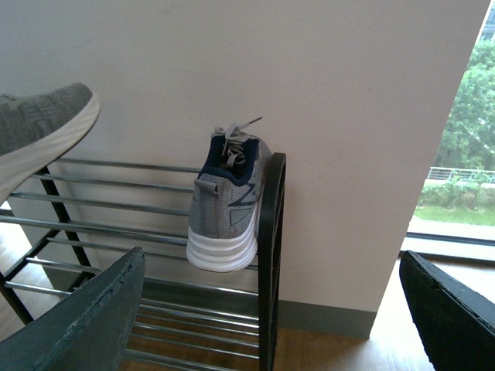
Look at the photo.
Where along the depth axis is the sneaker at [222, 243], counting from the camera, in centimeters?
Estimated at 31.9 cm.
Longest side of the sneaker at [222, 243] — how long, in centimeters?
18.2 cm end to end.
